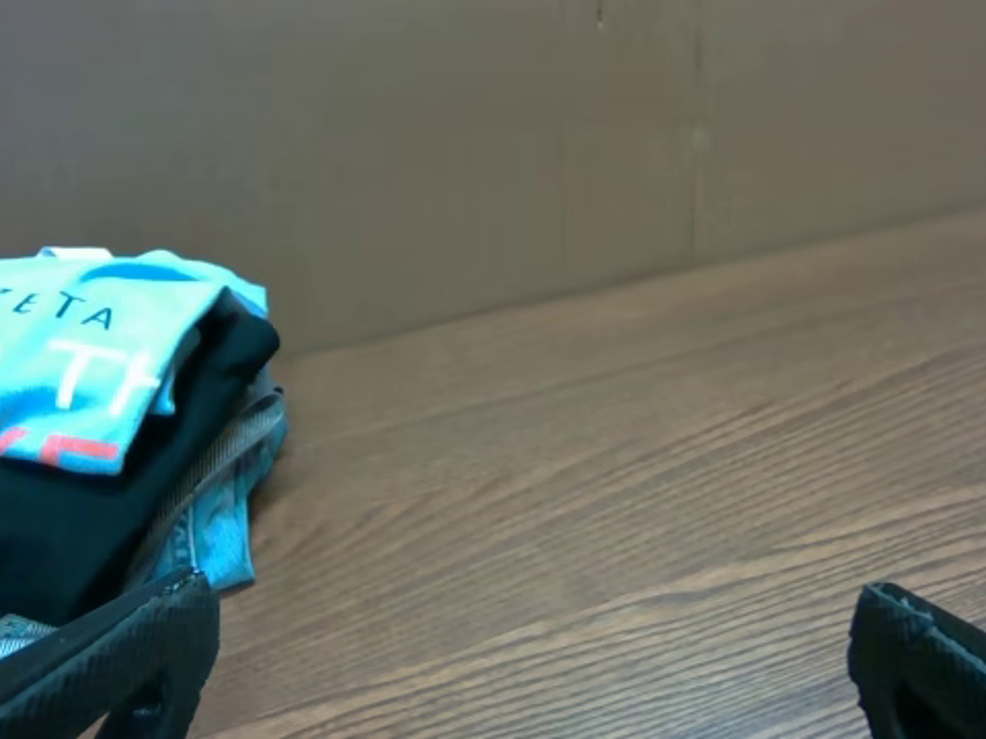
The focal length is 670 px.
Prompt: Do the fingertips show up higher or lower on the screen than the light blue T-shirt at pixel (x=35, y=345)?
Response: lower

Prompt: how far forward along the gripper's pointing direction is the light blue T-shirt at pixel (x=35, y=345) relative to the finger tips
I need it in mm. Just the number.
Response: 192

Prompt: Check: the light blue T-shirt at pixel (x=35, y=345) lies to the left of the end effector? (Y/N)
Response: Y

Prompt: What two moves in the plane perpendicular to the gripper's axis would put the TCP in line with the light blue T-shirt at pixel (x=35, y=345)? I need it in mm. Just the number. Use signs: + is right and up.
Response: [-219, -45]

